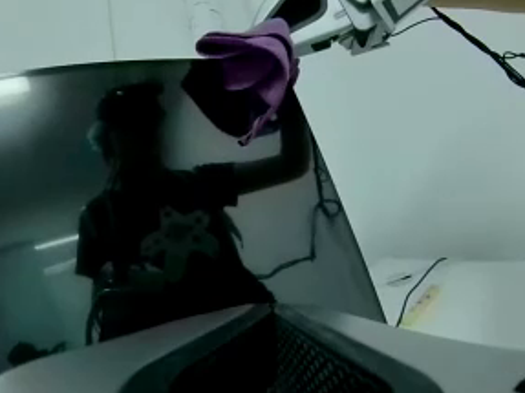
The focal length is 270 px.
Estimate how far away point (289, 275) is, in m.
0.237
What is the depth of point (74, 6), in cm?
53.4
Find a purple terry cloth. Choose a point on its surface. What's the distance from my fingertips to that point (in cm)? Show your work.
Where the fingertips would meet: at (297, 293), depth ≈ 11.0 cm
Purple terry cloth: at (258, 63), depth ≈ 27.6 cm
Ahead = object depth - fingertip depth = 27.6 - 11.0 = 16.6 cm
Right of the fingertips ≈ -2.9 cm
Down from the fingertips ≈ -16.1 cm
Straight-line distance = √(ahead² + right² + down²) = √(16.6² + (-2.9)² + (-16.1)²) = 23.3 cm
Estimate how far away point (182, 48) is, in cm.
69.1
